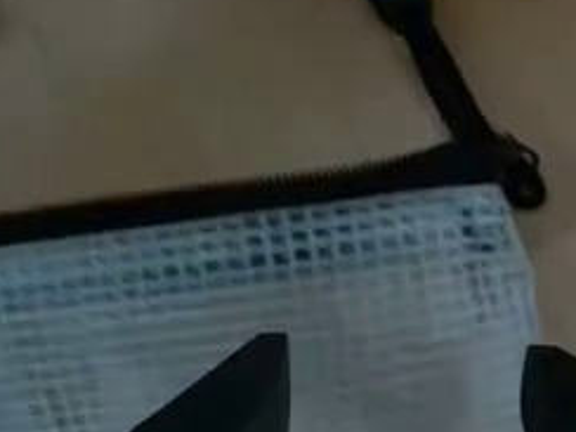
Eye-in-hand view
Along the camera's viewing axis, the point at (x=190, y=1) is 0.171 metres out.
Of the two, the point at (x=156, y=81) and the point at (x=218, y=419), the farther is the point at (x=156, y=81).
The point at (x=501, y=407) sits 0.142 metres from the camera.
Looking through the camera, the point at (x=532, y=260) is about 0.147 metres away.
